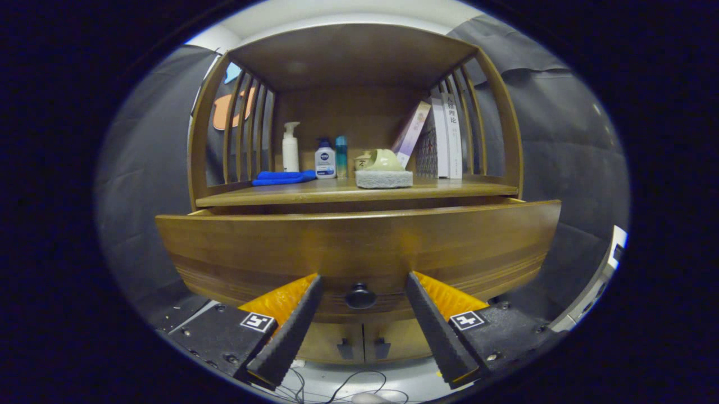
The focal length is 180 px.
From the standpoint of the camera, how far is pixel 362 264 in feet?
0.465

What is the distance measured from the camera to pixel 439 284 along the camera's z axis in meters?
0.113

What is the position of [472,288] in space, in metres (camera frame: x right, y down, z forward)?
(0.124, 0.110, 0.158)

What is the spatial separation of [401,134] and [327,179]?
0.253 meters

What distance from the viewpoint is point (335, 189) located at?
0.778 feet

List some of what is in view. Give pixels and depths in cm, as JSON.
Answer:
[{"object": "knob", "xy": [361, 296], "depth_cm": 13.1}, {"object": "bottles", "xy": [325, 161], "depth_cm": 51.1}]

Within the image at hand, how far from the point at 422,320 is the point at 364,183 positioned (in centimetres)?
18.6

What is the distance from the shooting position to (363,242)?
5.39 inches

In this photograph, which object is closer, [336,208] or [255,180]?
[336,208]

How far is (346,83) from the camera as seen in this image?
0.464 m

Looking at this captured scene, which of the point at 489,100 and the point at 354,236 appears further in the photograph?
the point at 489,100

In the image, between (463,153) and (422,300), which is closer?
(422,300)

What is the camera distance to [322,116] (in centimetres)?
50.6

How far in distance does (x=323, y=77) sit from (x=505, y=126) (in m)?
0.510

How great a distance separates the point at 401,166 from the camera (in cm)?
23.5

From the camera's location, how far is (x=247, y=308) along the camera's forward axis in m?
0.073

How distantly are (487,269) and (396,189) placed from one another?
0.157 meters

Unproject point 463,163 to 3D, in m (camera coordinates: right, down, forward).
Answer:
(0.246, -0.119, 0.393)
